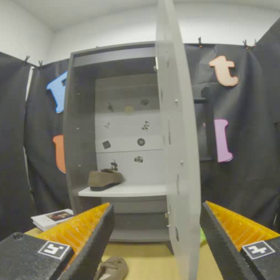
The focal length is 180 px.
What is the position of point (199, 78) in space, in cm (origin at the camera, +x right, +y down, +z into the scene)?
(40.4, -48.4, 111.8)

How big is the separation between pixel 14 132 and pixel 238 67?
1719 mm

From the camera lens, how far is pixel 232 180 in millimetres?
1043

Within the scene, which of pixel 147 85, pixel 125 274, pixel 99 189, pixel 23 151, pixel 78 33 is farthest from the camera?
pixel 78 33

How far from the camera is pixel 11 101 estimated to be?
1072 mm

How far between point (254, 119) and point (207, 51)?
2.211ft

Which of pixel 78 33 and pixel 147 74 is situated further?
pixel 78 33

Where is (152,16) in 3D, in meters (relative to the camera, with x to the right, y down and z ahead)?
(0.097, -1.622, 1.572)

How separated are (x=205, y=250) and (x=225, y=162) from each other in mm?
681

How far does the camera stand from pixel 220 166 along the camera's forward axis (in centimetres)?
106.1

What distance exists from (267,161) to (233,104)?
1.679 ft

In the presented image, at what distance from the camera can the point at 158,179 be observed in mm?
841

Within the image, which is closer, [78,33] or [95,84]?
[95,84]

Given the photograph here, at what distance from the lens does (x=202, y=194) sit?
1.067 m

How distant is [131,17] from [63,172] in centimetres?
199.2

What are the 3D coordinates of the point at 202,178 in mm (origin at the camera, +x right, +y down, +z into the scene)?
(393, 284, 1073)

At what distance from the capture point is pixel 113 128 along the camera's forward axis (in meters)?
0.894

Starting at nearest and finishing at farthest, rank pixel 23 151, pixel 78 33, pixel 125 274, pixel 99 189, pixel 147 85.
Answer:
pixel 125 274 → pixel 99 189 → pixel 147 85 → pixel 23 151 → pixel 78 33

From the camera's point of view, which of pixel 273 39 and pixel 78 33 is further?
pixel 78 33

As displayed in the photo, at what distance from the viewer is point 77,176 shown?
0.664 metres

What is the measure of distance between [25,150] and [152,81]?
1.080m

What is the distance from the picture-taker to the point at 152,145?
85.8 centimetres

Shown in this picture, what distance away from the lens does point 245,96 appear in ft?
3.413
